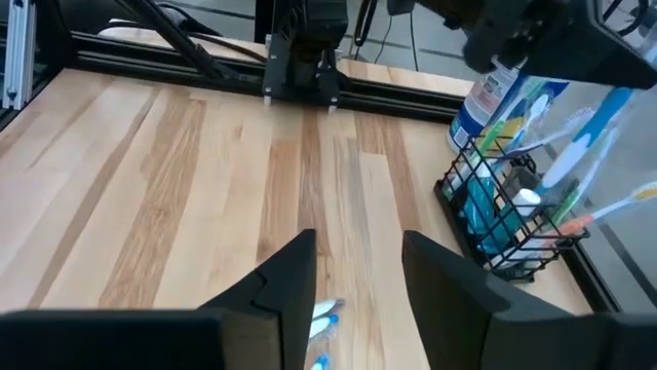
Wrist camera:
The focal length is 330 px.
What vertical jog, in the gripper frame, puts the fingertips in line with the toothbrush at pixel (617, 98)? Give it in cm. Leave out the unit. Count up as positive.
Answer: 3.0
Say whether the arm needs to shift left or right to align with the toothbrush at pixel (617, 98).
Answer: right
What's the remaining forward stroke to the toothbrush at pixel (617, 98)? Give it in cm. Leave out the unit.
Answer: 16.5
